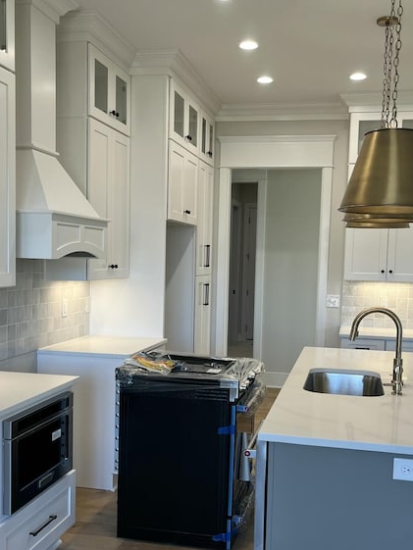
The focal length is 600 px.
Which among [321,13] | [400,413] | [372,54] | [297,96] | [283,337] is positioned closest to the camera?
[400,413]

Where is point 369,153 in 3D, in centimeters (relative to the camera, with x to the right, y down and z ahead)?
(67, -50, 249)

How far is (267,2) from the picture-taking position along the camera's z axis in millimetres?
3531

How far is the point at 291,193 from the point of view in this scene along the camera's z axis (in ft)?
22.9

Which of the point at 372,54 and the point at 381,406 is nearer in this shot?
the point at 381,406

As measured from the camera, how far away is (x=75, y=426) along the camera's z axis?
3.85m

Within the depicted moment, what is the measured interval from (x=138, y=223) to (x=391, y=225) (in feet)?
6.92

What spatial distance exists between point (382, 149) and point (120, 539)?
2.35 metres

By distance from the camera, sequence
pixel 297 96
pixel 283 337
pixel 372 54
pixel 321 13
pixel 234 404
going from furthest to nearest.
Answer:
pixel 283 337 → pixel 297 96 → pixel 372 54 → pixel 321 13 → pixel 234 404

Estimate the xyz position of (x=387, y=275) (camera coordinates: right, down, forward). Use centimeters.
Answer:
(163, 1, 537)

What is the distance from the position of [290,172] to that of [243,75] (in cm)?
217

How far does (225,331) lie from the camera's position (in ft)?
20.2

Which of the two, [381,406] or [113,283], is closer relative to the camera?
[381,406]

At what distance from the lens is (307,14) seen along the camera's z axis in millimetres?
3669

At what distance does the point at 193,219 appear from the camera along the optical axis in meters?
5.32

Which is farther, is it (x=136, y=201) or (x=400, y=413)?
(x=136, y=201)

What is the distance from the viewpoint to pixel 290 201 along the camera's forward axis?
6.98 meters

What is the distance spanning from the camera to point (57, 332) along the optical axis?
409 centimetres

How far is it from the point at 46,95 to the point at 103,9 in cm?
72

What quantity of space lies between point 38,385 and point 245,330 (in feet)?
21.8

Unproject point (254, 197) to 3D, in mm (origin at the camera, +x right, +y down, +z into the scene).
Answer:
(750, -1199, 9412)

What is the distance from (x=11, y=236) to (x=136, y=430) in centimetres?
118

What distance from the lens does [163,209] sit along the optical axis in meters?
4.55
